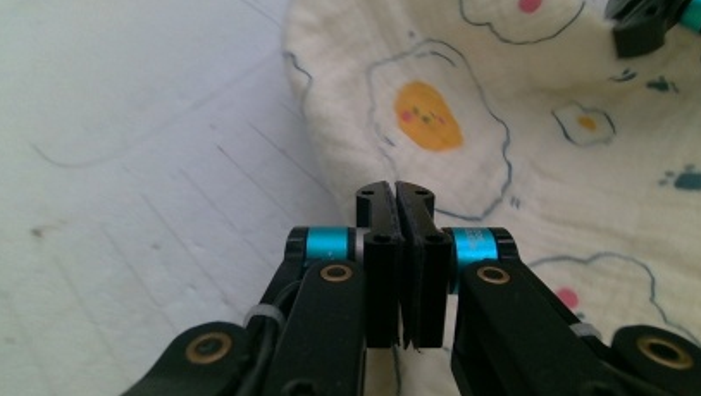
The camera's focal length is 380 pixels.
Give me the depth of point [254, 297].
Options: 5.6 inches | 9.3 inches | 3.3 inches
5.6 inches
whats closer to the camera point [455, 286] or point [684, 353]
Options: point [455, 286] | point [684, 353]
point [684, 353]
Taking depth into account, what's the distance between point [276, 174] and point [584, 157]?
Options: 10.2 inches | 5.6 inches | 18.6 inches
5.6 inches
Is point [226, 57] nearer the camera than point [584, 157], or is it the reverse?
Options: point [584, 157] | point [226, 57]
point [584, 157]
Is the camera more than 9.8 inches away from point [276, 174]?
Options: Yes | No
No
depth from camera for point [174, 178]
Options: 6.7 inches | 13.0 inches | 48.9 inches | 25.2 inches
6.7 inches
